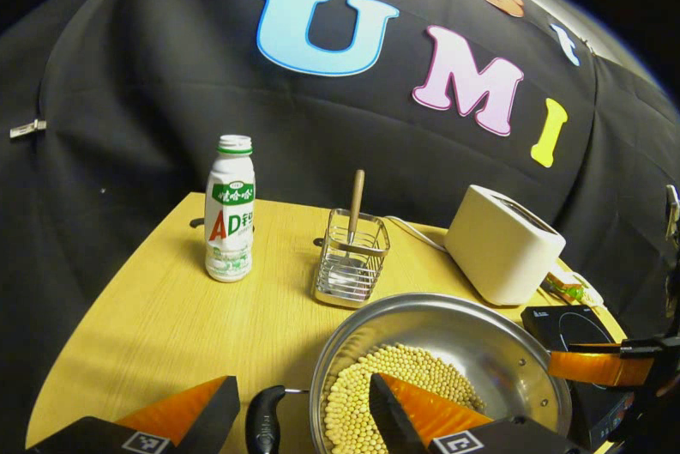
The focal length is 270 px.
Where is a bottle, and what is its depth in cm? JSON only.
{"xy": [230, 186], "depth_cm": 27.9}
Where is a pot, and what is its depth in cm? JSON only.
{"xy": [470, 336], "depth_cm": 26.8}
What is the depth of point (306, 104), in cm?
54.5
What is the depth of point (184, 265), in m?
0.36
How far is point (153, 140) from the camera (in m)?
0.52
